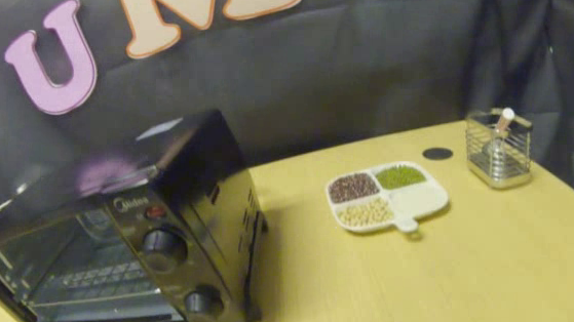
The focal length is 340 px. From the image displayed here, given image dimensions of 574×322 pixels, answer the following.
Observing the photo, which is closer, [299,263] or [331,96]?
[299,263]

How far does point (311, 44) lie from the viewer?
2.083 ft

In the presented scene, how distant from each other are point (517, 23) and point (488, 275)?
69.2 centimetres

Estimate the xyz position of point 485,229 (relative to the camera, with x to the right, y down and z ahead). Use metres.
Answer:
(0.231, 0.081, 0.336)

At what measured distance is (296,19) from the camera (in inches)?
24.21

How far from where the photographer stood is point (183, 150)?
0.285m

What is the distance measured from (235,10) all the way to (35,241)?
0.579m

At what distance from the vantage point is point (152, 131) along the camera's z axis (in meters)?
0.405

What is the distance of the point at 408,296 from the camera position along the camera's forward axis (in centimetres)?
28.1

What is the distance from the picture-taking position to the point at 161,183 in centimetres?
22.9

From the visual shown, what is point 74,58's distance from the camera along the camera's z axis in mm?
651

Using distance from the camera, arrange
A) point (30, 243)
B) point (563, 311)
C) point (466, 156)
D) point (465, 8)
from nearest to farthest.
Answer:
point (563, 311) → point (30, 243) → point (466, 156) → point (465, 8)

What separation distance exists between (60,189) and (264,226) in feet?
0.913

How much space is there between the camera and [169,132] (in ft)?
1.162

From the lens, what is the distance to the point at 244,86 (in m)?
0.681

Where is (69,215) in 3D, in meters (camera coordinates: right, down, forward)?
(-0.182, 0.040, 0.235)

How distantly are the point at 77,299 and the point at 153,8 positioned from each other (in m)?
0.623

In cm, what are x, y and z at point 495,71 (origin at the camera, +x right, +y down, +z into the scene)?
(45.4, -26.3, 63.6)

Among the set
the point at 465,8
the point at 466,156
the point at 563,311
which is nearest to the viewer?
the point at 563,311

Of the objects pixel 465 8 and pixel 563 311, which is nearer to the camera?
pixel 563 311

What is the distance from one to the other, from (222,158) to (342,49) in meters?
0.402

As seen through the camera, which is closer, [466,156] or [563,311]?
[563,311]

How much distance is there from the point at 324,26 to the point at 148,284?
59.1 centimetres
